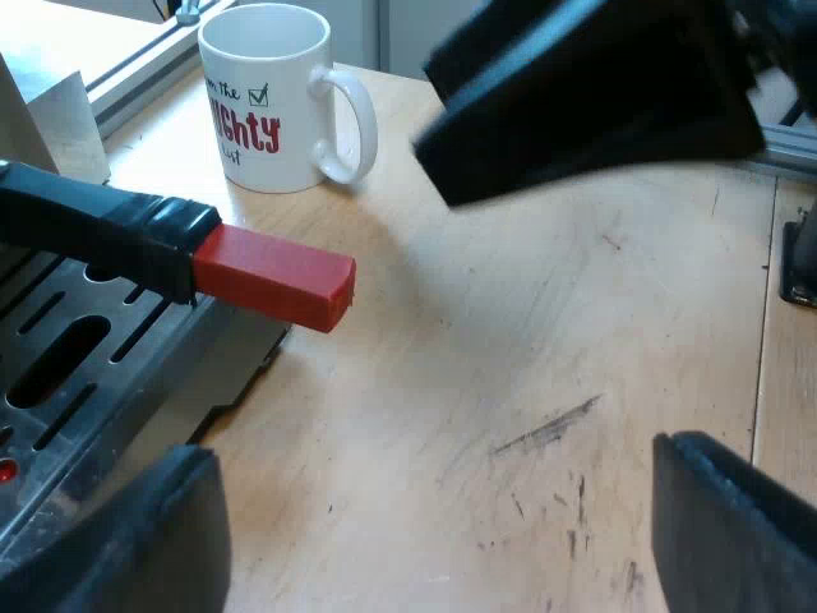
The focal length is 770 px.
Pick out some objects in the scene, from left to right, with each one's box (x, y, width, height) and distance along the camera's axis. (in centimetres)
black and red handle: [0, 161, 356, 171], 23.0 cm
metal espresso machine: [0, 57, 355, 555], 34.8 cm
white mug: [198, 4, 180, 189], 46.0 cm

